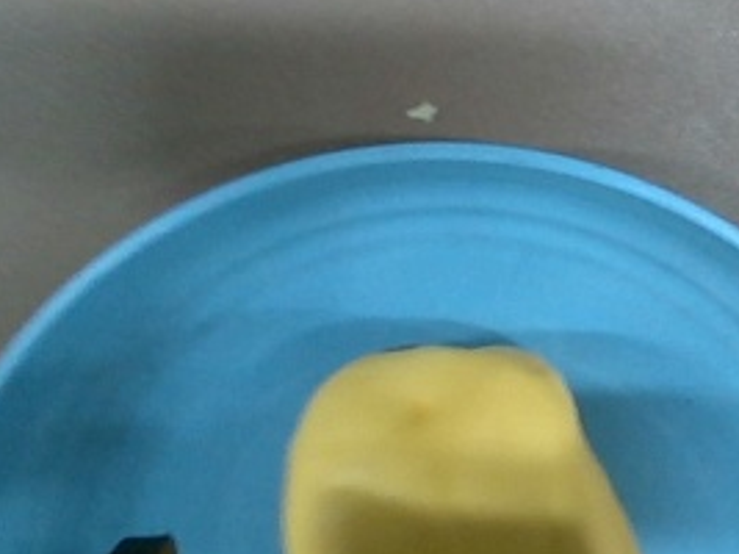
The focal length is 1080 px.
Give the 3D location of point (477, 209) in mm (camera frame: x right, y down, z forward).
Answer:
(21, -13, 204)

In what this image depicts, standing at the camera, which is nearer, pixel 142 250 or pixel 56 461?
pixel 142 250

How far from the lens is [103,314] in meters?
0.21

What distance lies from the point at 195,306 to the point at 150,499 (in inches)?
1.67

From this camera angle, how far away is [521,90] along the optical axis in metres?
0.21

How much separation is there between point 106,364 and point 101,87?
0.05 meters

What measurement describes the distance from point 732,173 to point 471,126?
5.2cm

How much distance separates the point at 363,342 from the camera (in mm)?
218

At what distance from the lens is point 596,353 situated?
210 mm

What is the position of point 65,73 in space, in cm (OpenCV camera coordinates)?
(-5.9, -4.0, 22.1)

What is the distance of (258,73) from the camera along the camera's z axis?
0.21 m

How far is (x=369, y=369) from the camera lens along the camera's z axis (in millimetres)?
212

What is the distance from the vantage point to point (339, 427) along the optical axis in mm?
208

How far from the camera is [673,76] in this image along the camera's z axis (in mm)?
201

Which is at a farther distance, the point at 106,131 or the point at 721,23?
the point at 106,131

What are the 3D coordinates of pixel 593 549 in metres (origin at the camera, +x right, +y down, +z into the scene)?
(0.042, 0.050, 0.200)

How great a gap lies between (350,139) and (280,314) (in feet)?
0.12

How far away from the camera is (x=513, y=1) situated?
203mm

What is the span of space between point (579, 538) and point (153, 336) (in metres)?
0.09

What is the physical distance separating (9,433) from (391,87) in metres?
0.10
